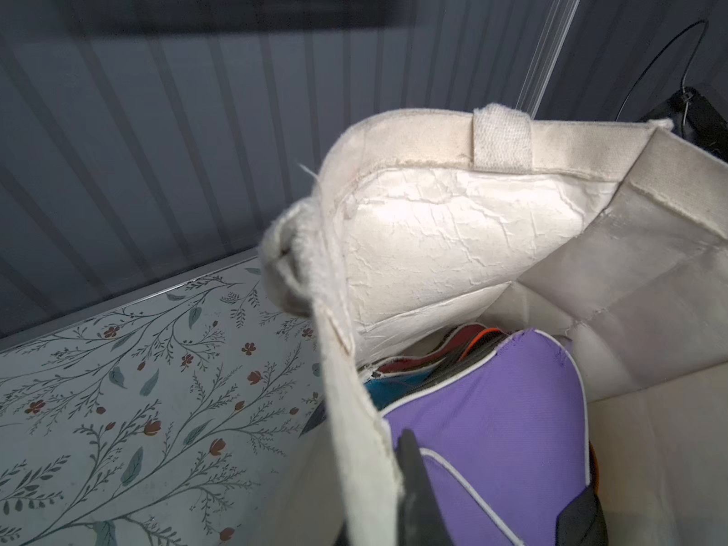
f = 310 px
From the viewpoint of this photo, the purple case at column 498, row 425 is 217 mm away.
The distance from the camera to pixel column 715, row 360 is 182 mm.
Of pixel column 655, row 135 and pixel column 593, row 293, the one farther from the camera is pixel column 593, row 293.
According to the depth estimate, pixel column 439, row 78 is 529 mm from the camera.
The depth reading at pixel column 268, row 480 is 319 mm.
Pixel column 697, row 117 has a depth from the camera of 260 mm.
